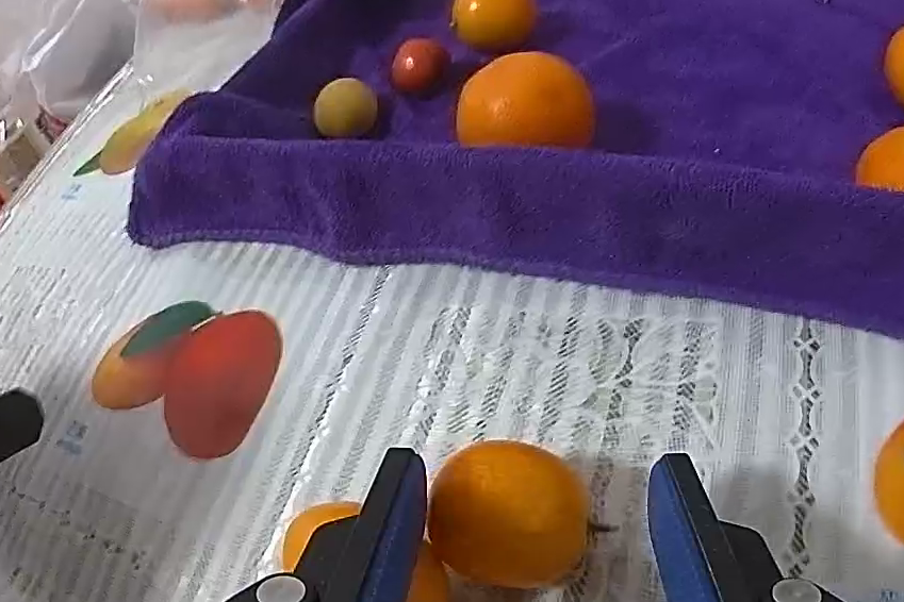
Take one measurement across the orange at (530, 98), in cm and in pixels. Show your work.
Physical size ≈ 4.0 cm
Edges: (459, 97), (593, 100)
Size in the image = √((593 − 459)² + (100 − 97)²) = 134 px
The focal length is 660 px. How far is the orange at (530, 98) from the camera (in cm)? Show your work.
Depth = focal length × physical size / size in the image = 660 × 4.0 / 134 = 19.7 cm
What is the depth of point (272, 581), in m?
0.08
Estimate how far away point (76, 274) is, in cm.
23.8
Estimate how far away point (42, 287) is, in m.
0.24
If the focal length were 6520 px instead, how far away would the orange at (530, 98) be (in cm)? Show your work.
Depth = focal length × physical size / size in the image = 6520 × 4.0 / 134 = 194.6 cm
